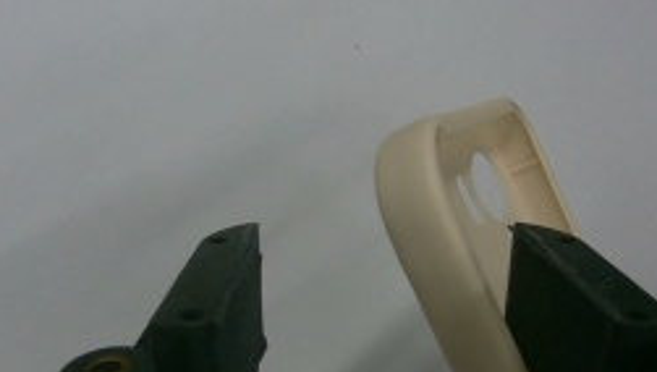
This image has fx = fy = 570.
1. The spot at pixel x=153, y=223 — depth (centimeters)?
22.0 centimeters.
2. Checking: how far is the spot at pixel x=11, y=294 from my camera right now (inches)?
7.7 inches.
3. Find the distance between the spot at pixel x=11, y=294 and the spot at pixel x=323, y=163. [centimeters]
12.9 centimeters.
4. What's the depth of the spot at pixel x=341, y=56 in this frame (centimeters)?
27.9 centimeters.
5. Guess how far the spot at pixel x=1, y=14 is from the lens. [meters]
0.250 meters.
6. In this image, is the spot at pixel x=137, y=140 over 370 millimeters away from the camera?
No.
